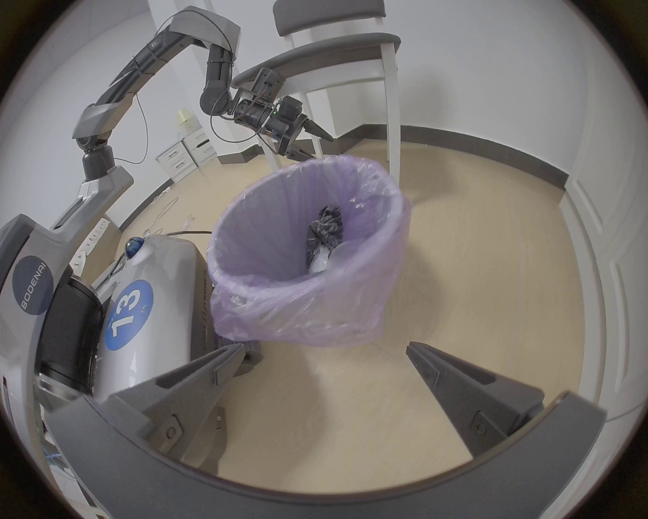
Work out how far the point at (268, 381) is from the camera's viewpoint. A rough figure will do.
29cm from the camera.
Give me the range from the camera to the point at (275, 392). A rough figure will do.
Looks like 27cm.
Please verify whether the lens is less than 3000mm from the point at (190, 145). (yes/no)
yes
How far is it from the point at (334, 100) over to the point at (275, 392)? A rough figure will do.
Just about 108cm.
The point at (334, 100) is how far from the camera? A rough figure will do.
About 64cm.
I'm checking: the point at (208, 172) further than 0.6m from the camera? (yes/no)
yes
